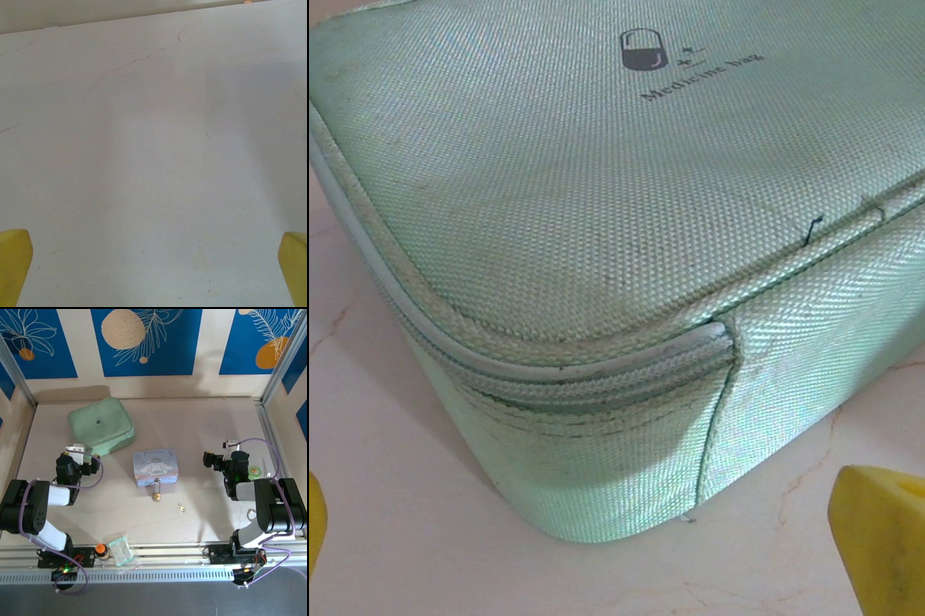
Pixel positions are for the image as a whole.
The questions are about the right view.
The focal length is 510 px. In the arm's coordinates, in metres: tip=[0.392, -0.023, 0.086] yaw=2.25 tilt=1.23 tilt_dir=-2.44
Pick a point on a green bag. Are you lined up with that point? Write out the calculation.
Green bag: pixel (605, 256)
Where the gripper would land if lowered straight down: (590, 596)
Offset right in the image ≈ 0.008 m
Offset up in the image ≈ 0.043 m
Image right, in the arm's axes = (cos(yaw), sin(yaw)) = (cos(2.25), sin(2.25)) = (-0.628, 0.778)
Image up, in the arm's axes = (-sin(yaw), cos(yaw)) = (-0.778, -0.628)
Move = offset right × image right + offset up × image up = 0.008 × (-0.628, 0.778) + 0.043 × (-0.778, -0.628) = (-0.038, -0.021) m
Goal = tip + move = (0.392, -0.023) + (-0.038, -0.021) = (0.354, -0.044) m
Length of the move = √((-0.038)² + (-0.021)²) = 0.043 m
Lined up (within 0.02 m)? 0.043 ≥ 0.02, so no
